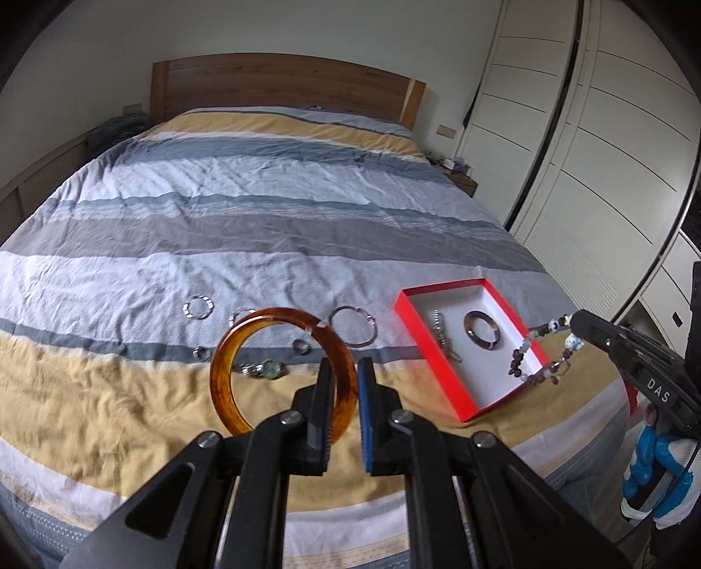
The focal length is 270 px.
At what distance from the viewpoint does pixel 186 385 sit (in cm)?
24.8

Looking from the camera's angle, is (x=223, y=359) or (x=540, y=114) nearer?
(x=223, y=359)

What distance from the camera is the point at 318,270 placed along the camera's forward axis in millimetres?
434

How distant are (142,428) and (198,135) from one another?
1.284 meters

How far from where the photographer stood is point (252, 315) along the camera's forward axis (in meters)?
0.122

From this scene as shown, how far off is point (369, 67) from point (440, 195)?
1203 millimetres

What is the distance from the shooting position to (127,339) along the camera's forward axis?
259mm

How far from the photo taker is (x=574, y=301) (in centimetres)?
103.0

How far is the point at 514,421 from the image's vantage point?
29.6 centimetres

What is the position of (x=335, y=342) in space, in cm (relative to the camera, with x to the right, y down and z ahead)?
(-0.5, 2.1, 11.9)

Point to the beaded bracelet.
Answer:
(540, 355)

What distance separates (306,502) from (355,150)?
1.282 meters

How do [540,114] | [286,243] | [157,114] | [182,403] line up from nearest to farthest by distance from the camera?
[182,403]
[286,243]
[540,114]
[157,114]

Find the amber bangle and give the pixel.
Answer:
[281, 369]

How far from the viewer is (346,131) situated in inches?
49.69

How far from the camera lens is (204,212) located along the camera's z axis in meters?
0.502

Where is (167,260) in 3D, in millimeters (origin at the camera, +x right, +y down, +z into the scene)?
(-294, -56, 368)

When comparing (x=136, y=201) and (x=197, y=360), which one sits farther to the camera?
(x=136, y=201)

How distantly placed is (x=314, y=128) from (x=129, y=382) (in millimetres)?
1378
